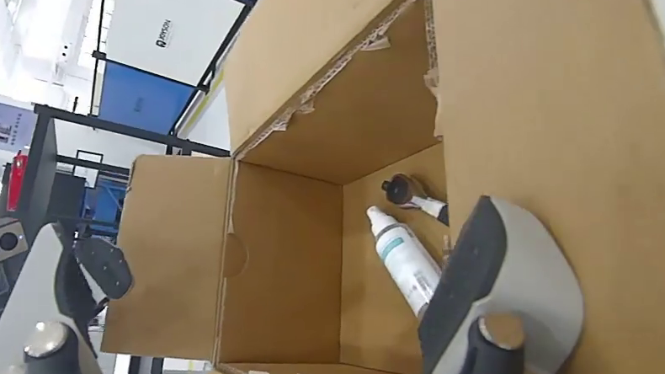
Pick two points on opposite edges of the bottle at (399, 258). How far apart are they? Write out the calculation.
Real span ≈ 3.9 cm
Edges: (385, 267), (422, 244)
Apparent span = √((422 - 385)² + (267 - 244)²) = 44 px
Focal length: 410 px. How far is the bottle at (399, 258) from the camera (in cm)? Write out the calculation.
Depth = focal length · real span / apparent span = 410 · 3.9 / 44 = 36.3 cm
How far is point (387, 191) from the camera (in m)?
0.420
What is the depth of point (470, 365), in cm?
7.1
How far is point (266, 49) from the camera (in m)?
0.400
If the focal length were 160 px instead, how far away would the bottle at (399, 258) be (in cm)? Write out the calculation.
Depth = focal length · real span / apparent span = 160 · 3.9 / 44 = 14.2 cm
